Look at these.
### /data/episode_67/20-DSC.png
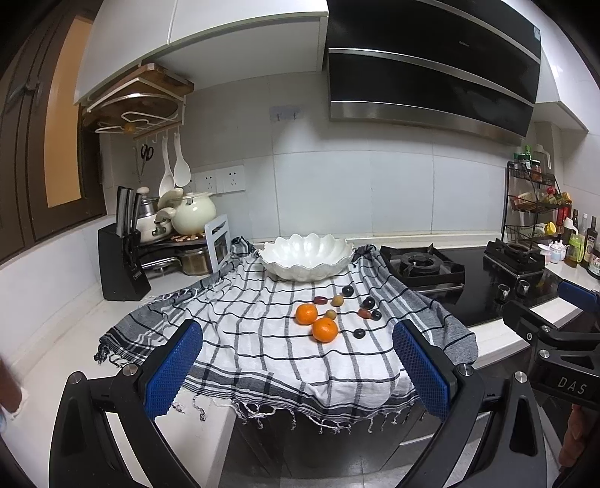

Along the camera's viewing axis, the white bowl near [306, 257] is 761 mm out.
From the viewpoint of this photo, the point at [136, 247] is 549 mm away.
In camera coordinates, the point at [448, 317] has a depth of 361 mm.
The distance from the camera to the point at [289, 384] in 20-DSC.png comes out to 303 mm.
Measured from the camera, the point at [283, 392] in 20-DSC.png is 300 mm away.
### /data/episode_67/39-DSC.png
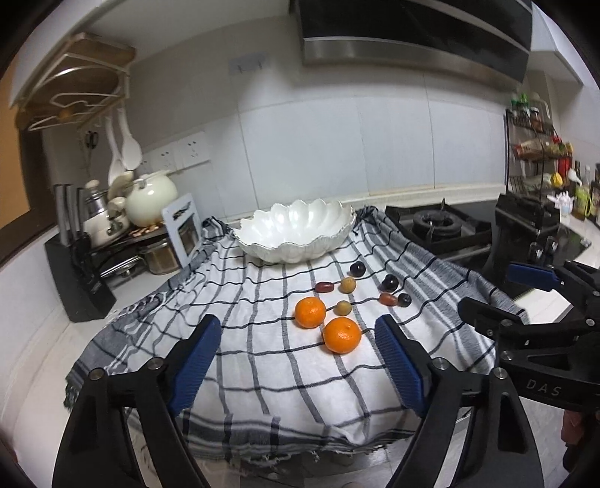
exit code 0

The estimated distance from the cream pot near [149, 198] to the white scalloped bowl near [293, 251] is 382 mm.
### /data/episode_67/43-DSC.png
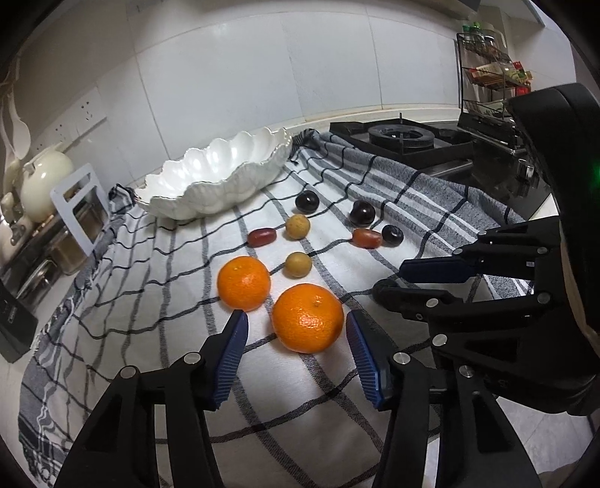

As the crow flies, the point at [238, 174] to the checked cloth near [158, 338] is 197 mm.
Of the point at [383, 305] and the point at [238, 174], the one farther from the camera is the point at [238, 174].
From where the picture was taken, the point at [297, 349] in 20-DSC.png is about 379 mm away.
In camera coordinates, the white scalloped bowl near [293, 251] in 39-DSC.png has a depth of 417 mm.
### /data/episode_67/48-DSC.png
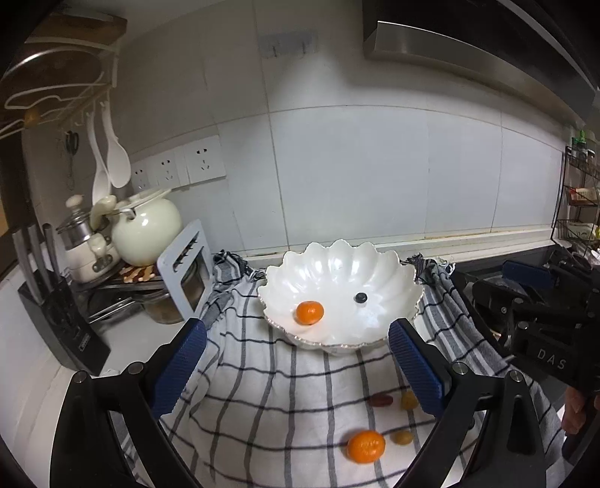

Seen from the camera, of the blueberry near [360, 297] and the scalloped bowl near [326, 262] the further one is the scalloped bowl.
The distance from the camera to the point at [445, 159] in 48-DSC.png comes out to 410 mm.
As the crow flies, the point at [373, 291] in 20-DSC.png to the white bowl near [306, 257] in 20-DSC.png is 294 mm.
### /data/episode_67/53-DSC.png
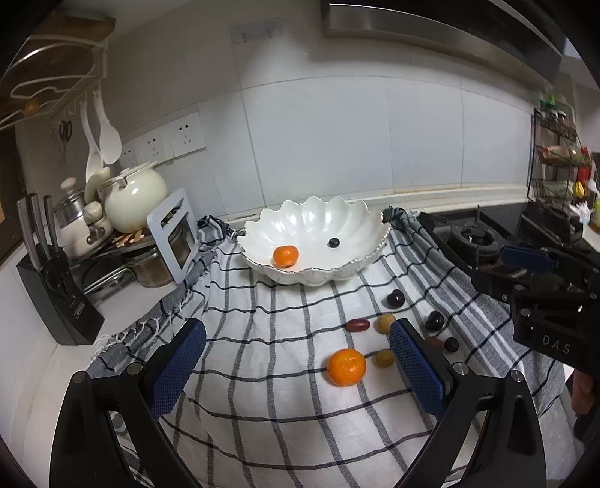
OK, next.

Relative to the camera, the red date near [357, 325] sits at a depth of 290 mm.
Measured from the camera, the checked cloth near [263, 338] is 308 mm away.
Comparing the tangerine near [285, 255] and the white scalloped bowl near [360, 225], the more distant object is the white scalloped bowl.
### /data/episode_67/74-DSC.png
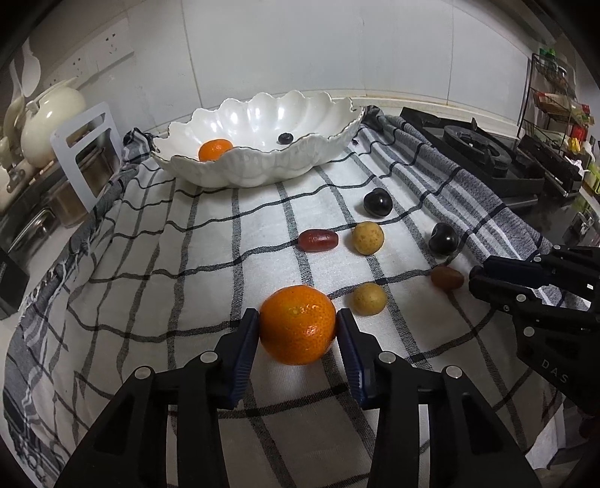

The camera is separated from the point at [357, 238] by 172 mm.
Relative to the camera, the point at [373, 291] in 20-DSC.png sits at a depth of 517 mm.
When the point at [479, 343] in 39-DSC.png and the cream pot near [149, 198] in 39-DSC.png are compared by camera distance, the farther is the cream pot near [149, 198] in 39-DSC.png.
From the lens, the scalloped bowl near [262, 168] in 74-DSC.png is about 198 mm away.
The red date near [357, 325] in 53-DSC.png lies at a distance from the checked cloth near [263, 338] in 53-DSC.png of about 132 mm.
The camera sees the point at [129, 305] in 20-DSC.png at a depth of 534 mm.
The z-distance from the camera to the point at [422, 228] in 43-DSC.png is 194 mm.
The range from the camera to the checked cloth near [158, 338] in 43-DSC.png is 174 mm.
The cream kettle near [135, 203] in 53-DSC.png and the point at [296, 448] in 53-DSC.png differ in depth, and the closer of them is the point at [296, 448] in 53-DSC.png.
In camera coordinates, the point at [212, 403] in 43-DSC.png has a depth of 61 mm.
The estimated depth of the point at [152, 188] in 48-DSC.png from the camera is 443 mm.
